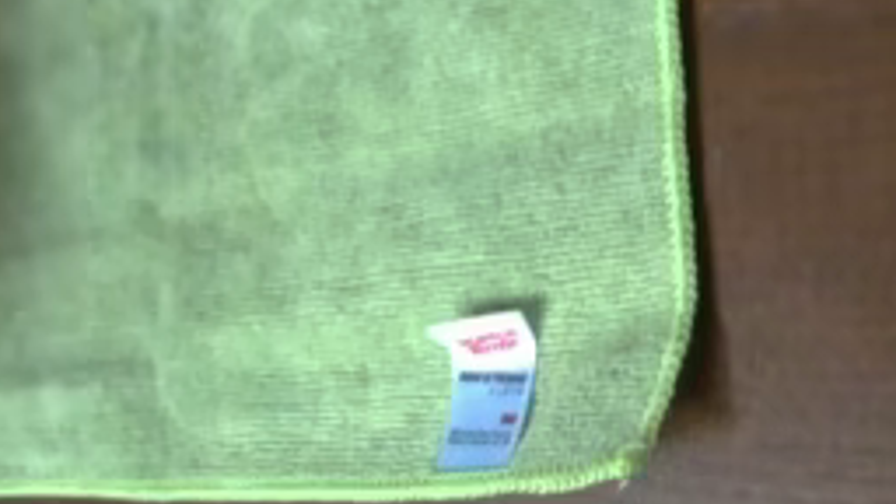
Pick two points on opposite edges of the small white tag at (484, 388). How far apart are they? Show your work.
Physical size ≈ 3.4 cm
Edges: (479, 315), (491, 468)
Size in the image = sqrt((491 - 479)^2 + (468 - 315)^2) = 153 px
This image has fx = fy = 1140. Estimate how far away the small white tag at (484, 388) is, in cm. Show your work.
Distance from the camera = focal length * physical size / size in the image = 1140 * 3.4 / 153 = 25.3 cm
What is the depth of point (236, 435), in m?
0.28
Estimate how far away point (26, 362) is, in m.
0.33
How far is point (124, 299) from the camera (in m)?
0.31
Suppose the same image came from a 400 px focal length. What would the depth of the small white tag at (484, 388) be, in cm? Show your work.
Distance from the camera = focal length * physical size / size in the image = 400 * 3.4 / 153 = 8.9 cm
